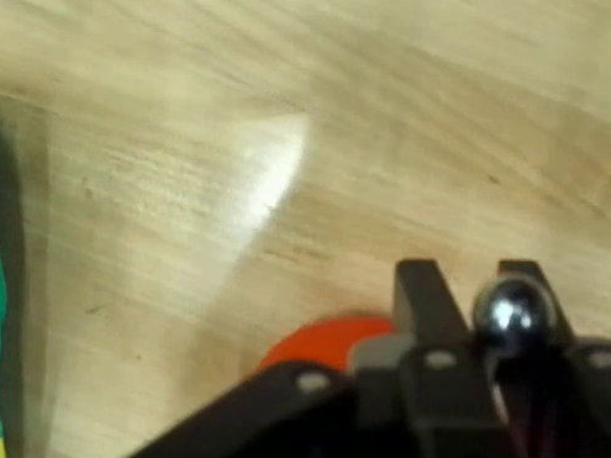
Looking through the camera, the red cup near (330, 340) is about 25.4 centimeters away.
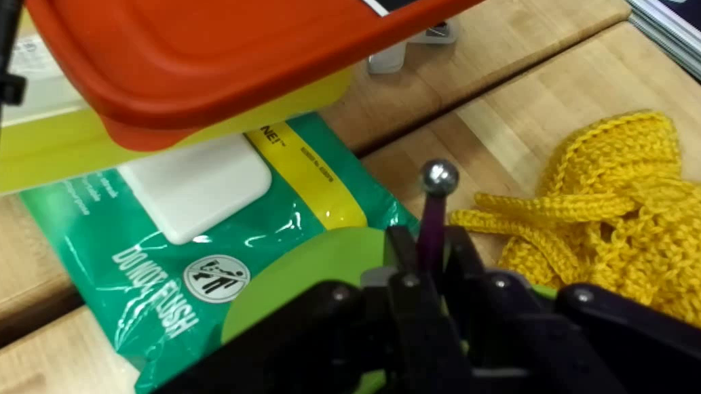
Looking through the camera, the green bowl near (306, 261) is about 19.1 centimeters away.
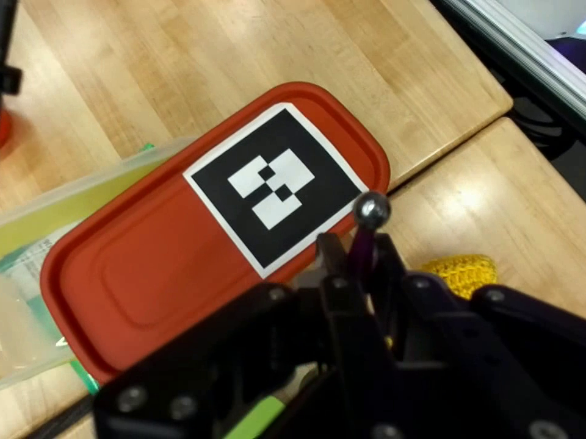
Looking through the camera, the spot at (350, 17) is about 47.4 centimeters away.
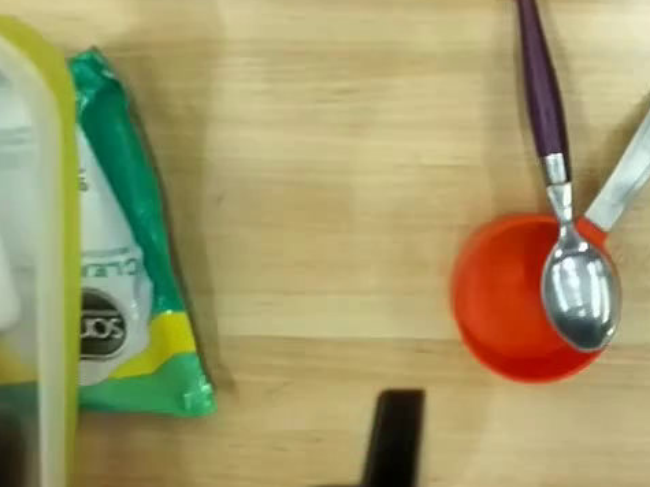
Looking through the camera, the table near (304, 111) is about 45.6 centimeters away.
